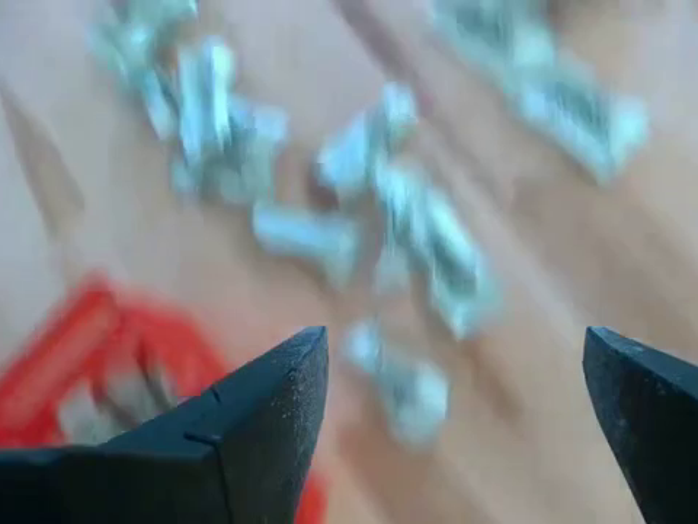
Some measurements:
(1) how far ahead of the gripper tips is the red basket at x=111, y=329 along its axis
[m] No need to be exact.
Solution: ~0.10 m
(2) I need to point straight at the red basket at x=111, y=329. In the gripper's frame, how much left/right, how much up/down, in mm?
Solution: 158 mm to the left and 53 mm down
